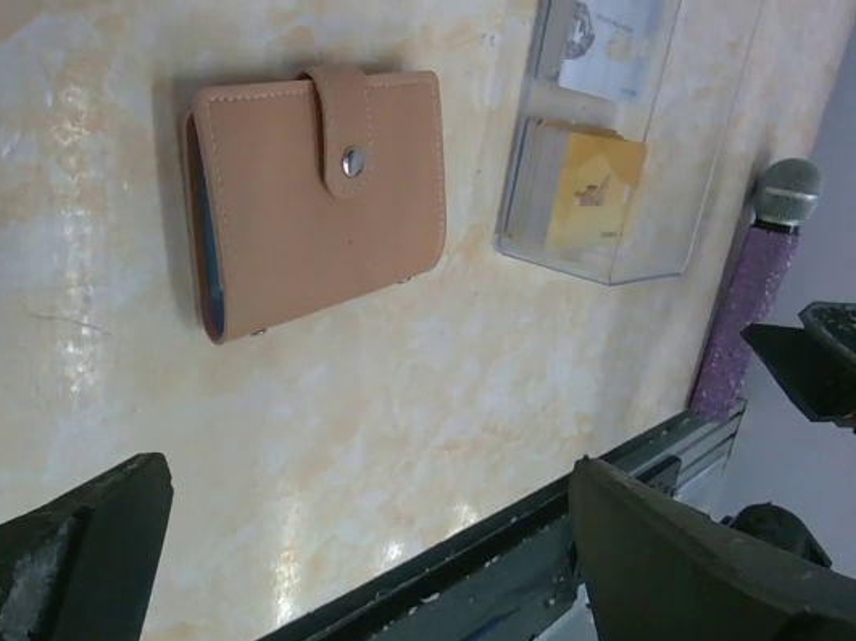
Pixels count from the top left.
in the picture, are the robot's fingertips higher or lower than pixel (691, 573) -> higher
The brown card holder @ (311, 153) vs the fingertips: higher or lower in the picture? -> higher
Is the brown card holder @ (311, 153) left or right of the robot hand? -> left
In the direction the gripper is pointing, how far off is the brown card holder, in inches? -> 4.7
